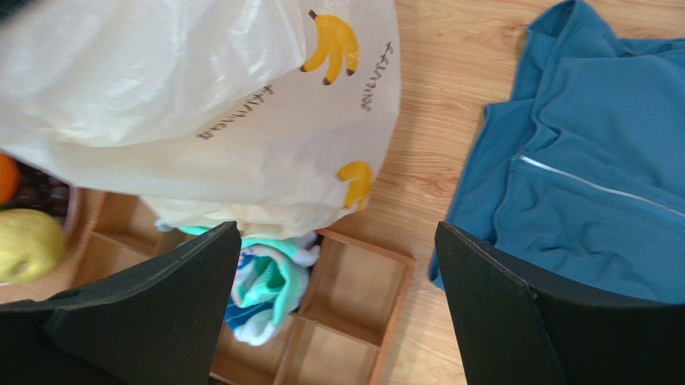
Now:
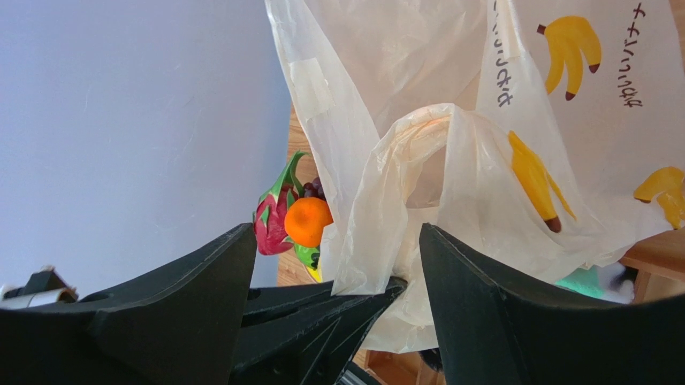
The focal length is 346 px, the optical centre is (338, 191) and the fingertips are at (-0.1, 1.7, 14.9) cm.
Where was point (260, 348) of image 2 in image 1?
out of view
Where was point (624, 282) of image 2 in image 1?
[315, 246]
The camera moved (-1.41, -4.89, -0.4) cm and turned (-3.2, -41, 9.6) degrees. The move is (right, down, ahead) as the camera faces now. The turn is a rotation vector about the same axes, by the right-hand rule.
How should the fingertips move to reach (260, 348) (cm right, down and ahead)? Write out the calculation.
Same point in image 1: out of view, so can't triangulate
Estimated depth ≈ 16.3 cm
Right of the camera = (x - centre x) · depth / focal length = (260 - 338) · 16.3 / 346 = -3.7 cm
Down from the camera = (y - centre y) · depth / focal length = (348 - 191) · 16.3 / 346 = 7.4 cm
From the fingertips = (right, down, depth) - fingertips = (-3.7, 7.4, 16.3) - (-0.1, 1.7, 14.9) = (-3.6, 5.7, 1.4) cm
Between the fingers? no
